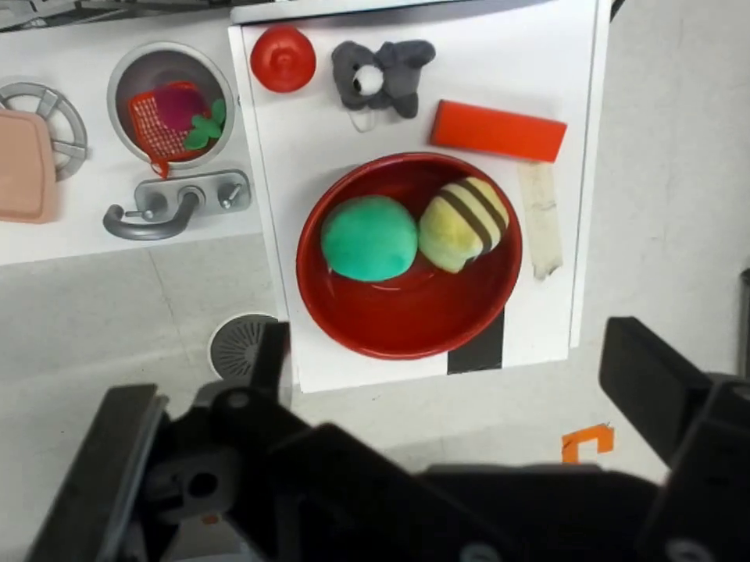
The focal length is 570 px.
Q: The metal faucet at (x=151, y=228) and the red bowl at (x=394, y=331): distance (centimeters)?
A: 36.0 centimeters
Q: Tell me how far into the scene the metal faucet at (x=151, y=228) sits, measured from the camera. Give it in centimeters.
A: 66.6 centimeters
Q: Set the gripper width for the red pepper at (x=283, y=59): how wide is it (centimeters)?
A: 3.7 centimeters
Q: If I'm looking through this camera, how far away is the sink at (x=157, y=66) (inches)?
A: 29.3 inches
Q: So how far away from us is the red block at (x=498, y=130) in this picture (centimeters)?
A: 40.3 centimeters
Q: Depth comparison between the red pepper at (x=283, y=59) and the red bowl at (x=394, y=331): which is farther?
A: The red bowl
